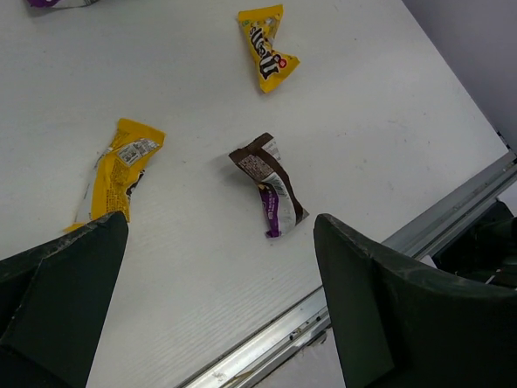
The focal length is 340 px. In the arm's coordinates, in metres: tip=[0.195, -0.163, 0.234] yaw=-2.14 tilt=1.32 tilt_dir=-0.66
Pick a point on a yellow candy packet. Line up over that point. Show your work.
Yellow candy packet: pixel (259, 24)
Spot straight below the gripper: (146, 283)
Error right in the image ≈ 0.111 m
Error up in the image ≈ 0.348 m
Image right, in the arm's axes = (cos(yaw), sin(yaw)) = (cos(-2.14), sin(-2.14)) = (-0.539, -0.842)
Image up, in the arm's axes = (-sin(yaw), cos(yaw)) = (0.842, -0.539)
Move = error right × image right + error up × image up = 0.111 × (-0.539, -0.842) + 0.348 × (0.842, -0.539) = (0.233, -0.281) m
New position = tip + move = (0.195, -0.163) + (0.233, -0.281) = (0.428, -0.444) m
Length of the move = √(0.233² + (-0.281)²) = 0.365 m
Lined up to begin with (within 0.02 m)? 0.365 ≥ 0.02, so no
